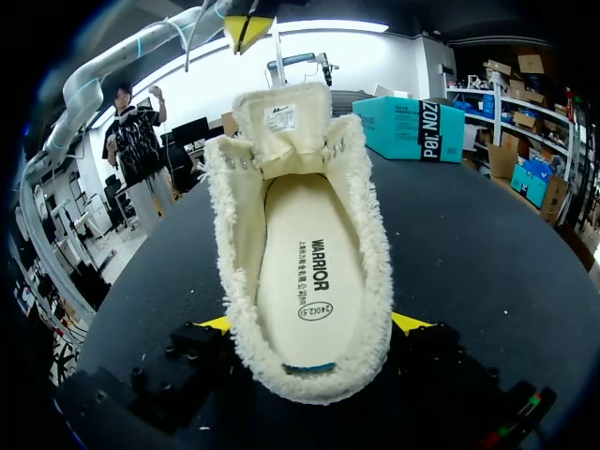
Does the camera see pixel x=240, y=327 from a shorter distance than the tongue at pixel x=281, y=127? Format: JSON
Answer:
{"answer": true}
